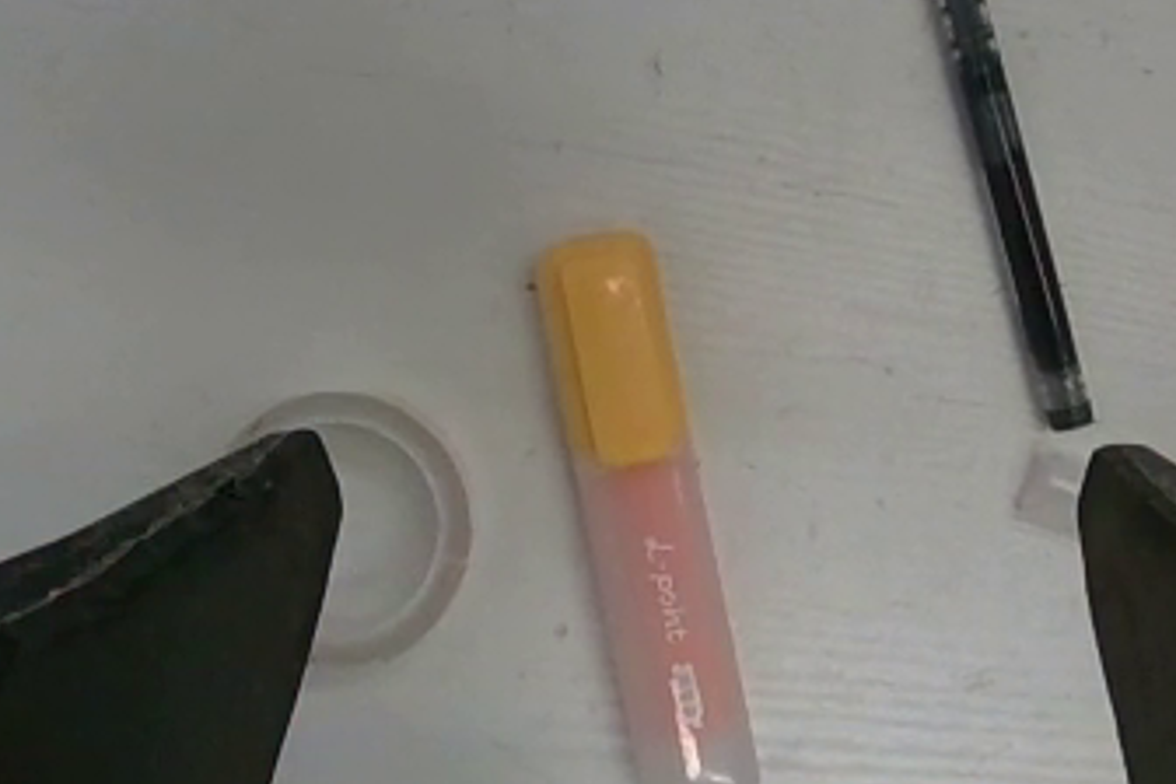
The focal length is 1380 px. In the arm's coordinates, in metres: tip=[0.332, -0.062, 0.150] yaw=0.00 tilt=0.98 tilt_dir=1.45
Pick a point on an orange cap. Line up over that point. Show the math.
Orange cap: at (603, 302)
Spot straight below the gripper: (619, 453)
Error right in the picture ≈ -0.003 m
Error up in the picture ≈ 0.029 m
Picture right, in the arm's axes = (cos(yaw), sin(yaw)) = (cos(0.00), sin(0.00)) = (1.000, 0.000)
Picture up, in the arm's axes = (-sin(yaw), cos(yaw)) = (0.000, 1.000)
Move = error right * picture right + error up * picture up = -0.003 * (1.000, 0.000) + 0.029 * (0.000, 1.000) = (-0.003, 0.029) m
Goal = tip + move = (0.332, -0.062) + (-0.003, 0.029) = (0.329, -0.033) m
Distance to move = sqrt((-0.003)^2 + 0.029^2) = 0.029 m
Already lined up (within 0.02 m)? 0.029 >= 0.02, so no
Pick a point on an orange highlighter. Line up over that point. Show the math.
Orange highlighter: at (617, 376)
Spot straight below the gripper: (619, 453)
Error right in the picture ≈ -0.001 m
Error up in the picture ≈ 0.015 m
Picture right, in the arm's axes = (cos(yaw), sin(yaw)) = (cos(0.00), sin(0.00)) = (1.000, 0.000)
Picture up, in the arm's axes = (-sin(yaw), cos(yaw)) = (0.000, 1.000)
Move = error right * picture right + error up * picture up = -0.001 * (1.000, 0.000) + 0.015 * (0.000, 1.000) = (-0.001, 0.015) m
Goal = tip + move = (0.332, -0.062) + (-0.001, 0.015) = (0.331, -0.047) m
Distance to move = sqrt((-0.001)^2 + 0.015^2) = 0.015 m
Already lined up (within 0.02 m)? 0.015 < 0.02, so yes
